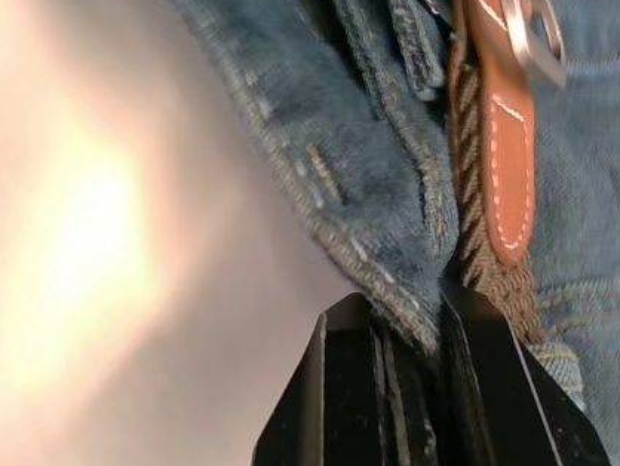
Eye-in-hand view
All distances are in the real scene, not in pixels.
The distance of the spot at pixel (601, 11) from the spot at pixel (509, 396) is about 4 inches.
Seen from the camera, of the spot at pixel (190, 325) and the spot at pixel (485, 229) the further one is the spot at pixel (190, 325).
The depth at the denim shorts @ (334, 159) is 3 inches.
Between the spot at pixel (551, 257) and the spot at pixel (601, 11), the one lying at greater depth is the spot at pixel (601, 11).
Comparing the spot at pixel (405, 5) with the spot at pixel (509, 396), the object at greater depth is the spot at pixel (405, 5).
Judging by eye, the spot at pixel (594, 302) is 5 inches from the camera.
